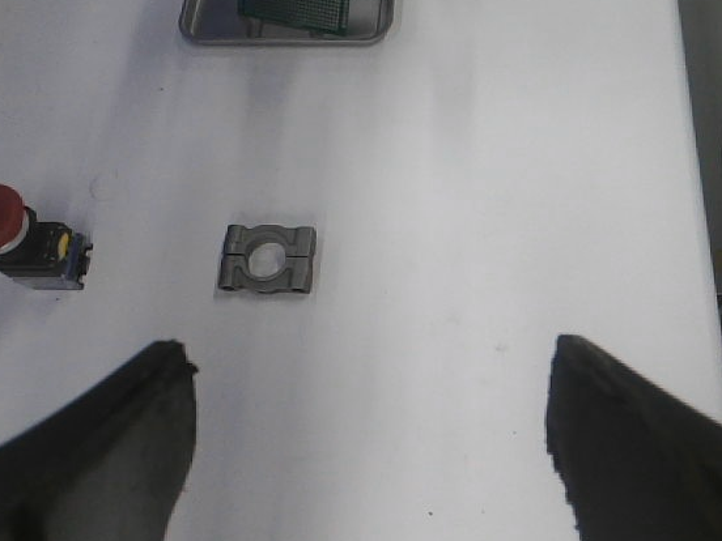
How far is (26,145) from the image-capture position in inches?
16.66

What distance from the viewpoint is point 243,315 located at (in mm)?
367

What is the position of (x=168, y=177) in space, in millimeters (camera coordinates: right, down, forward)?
(-122, -59, 403)

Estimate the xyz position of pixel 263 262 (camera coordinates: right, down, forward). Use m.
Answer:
(-0.057, -0.005, 0.373)

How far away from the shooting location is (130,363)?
0.330ft

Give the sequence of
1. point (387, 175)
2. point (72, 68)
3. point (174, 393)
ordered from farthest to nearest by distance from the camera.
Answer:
1. point (72, 68)
2. point (387, 175)
3. point (174, 393)

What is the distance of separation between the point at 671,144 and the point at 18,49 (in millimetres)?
439

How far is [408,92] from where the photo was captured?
403 millimetres

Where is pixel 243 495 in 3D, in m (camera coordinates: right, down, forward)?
(-0.060, 0.115, 0.336)

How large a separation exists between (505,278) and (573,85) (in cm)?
13.4

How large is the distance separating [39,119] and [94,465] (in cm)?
41.5

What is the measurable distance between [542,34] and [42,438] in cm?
40.0

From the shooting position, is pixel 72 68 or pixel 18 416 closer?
pixel 18 416

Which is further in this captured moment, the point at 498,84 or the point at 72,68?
the point at 72,68

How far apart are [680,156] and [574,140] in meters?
0.059

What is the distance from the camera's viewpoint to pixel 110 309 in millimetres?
377

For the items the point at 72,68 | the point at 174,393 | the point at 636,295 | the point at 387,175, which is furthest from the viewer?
the point at 72,68

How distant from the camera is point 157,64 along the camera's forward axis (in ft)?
1.422

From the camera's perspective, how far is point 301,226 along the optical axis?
1.211ft

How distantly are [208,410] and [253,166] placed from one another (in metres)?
0.149

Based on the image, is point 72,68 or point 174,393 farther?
point 72,68

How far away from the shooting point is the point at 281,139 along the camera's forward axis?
0.403m

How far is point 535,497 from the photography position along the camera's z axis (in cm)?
31.9
